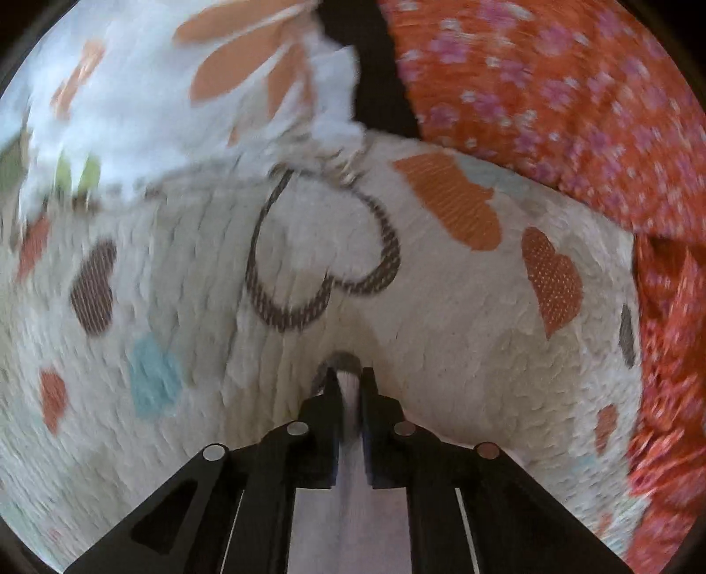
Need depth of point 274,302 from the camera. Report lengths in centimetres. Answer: Roughly 15.6 centimetres from the viewpoint.
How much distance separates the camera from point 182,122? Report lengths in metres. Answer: 0.133 metres or so.
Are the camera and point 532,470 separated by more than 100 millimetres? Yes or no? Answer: Yes.
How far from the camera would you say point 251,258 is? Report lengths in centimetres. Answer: Somewhere near 16.1 centimetres.
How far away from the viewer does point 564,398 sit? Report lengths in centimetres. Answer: It's roughly 16.3 centimetres from the lens.
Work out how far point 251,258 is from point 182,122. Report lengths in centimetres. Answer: About 11.7 centimetres, straight-line.
